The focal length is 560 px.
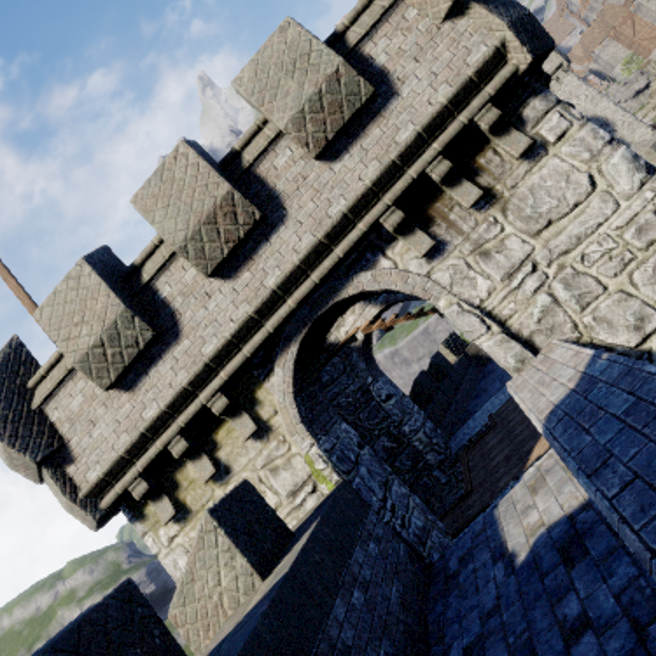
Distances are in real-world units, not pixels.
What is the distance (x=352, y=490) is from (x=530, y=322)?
3.57 meters

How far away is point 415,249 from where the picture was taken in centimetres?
857

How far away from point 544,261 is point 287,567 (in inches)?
214

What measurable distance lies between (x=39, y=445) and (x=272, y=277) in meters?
4.89

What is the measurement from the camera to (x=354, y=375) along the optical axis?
17.1m

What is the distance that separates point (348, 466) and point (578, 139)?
6017mm

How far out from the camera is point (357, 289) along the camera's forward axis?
29.0 ft

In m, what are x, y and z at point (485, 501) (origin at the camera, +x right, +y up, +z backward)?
(2.75, -3.01, -10.99)

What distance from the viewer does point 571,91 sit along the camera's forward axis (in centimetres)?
4824

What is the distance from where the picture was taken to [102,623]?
4.48 m

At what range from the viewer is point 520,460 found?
36.7ft

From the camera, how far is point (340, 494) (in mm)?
8322

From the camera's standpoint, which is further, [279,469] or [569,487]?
[279,469]

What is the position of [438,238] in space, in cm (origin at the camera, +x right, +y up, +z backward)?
(165, 140, -865)

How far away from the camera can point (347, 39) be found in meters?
8.31

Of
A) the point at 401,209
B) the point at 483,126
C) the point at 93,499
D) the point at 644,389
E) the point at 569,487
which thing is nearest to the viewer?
the point at 644,389

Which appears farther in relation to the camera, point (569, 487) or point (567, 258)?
point (567, 258)

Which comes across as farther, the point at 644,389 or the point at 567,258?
the point at 567,258

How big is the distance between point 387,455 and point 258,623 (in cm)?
1231

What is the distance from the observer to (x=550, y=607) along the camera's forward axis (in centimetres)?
548

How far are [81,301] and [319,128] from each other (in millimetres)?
4723

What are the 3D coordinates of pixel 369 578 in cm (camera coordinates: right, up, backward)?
(44, -285, -710)

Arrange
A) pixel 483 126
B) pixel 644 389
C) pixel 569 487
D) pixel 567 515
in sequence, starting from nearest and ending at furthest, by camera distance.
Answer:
pixel 644 389
pixel 567 515
pixel 569 487
pixel 483 126
